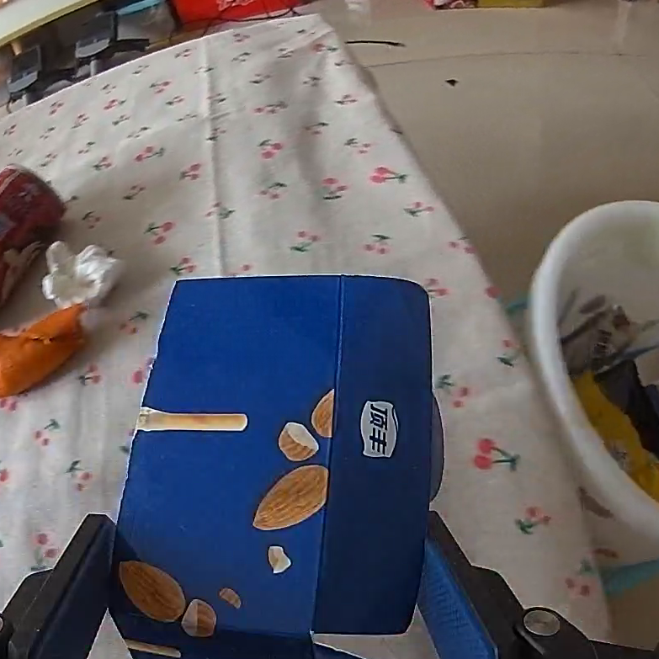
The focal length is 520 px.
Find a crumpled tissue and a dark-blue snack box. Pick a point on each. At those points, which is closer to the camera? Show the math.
Crumpled tissue: at (80, 273), depth ~ 23.8 cm
Dark-blue snack box: at (286, 470), depth ~ 10.7 cm
Comparison: 10.7 < 23.8
Answer: dark-blue snack box
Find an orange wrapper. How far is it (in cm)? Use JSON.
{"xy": [29, 357], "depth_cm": 22.3}
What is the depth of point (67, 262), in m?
0.244
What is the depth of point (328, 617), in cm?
9.2
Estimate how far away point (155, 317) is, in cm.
23.5
